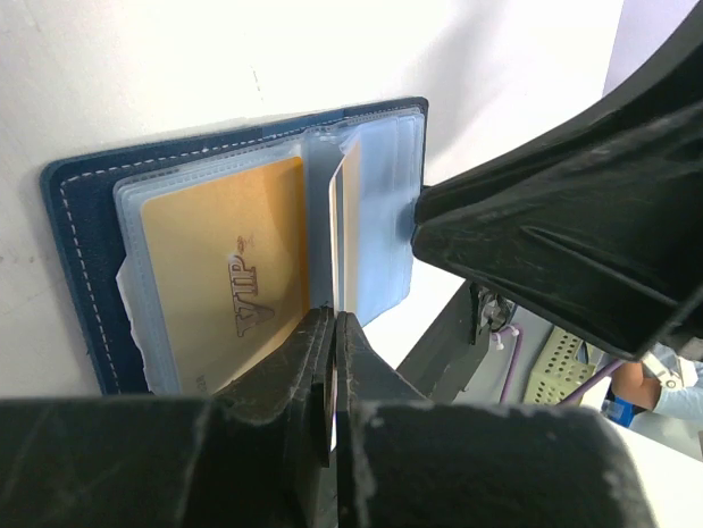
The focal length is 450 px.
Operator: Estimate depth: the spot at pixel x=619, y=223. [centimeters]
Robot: Somewhere near 13.1 cm.
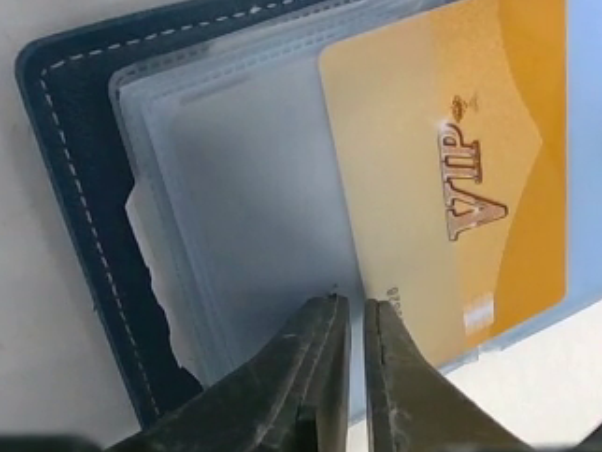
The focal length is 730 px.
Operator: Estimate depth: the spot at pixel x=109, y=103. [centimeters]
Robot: Somewhere near 11.9 cm.
